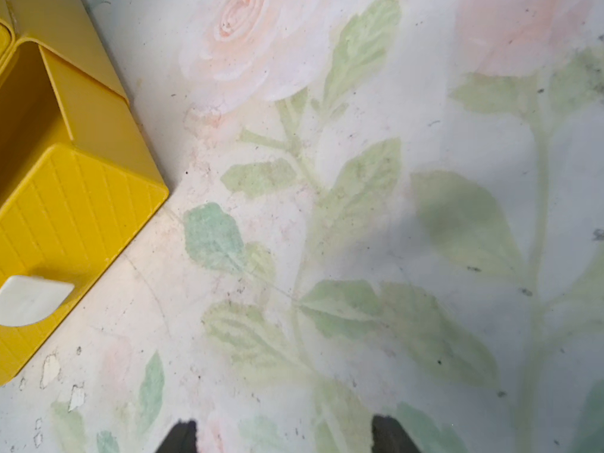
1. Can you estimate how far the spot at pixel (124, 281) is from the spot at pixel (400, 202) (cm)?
16.6 centimeters
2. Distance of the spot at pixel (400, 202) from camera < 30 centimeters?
Yes
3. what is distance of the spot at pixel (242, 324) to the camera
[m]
0.187 meters
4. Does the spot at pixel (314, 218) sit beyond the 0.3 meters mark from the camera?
No
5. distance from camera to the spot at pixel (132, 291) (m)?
0.228 meters
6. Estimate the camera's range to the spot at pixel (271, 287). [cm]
18.4 centimeters
